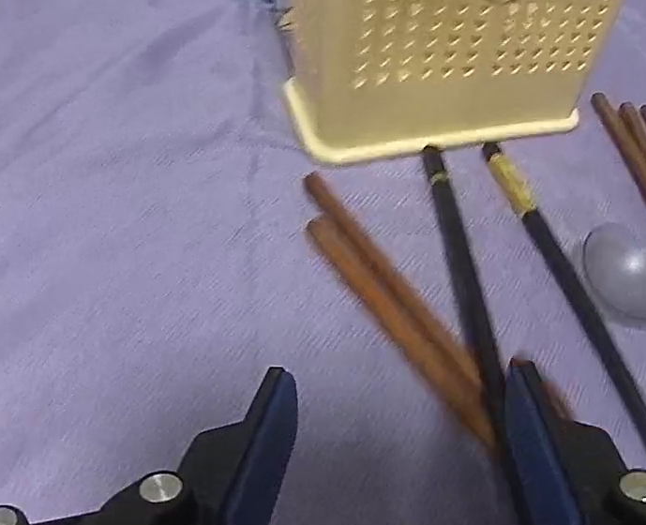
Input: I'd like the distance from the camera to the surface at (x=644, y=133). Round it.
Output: 24 cm
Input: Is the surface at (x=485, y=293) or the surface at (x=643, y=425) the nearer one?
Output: the surface at (x=643, y=425)
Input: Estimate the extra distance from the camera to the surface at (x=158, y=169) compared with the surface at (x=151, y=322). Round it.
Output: 4 cm
